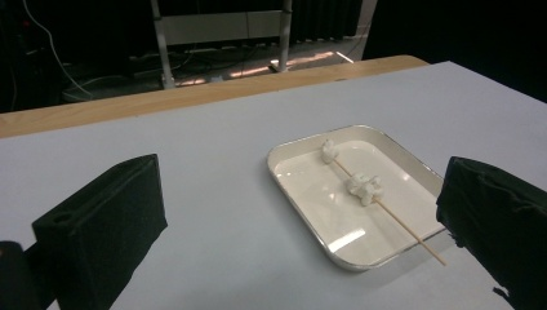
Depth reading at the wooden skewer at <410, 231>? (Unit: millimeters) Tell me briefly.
Close to 236mm.
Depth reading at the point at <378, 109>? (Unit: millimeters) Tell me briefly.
Close to 409mm.
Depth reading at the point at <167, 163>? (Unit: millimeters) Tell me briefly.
Close to 294mm.
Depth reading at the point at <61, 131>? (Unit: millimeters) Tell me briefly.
Close to 324mm.
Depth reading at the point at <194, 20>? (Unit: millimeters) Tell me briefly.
Close to 1580mm.
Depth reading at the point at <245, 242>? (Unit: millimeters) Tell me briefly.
Close to 229mm.
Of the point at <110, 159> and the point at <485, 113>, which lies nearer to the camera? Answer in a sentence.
The point at <110, 159> sits closer.
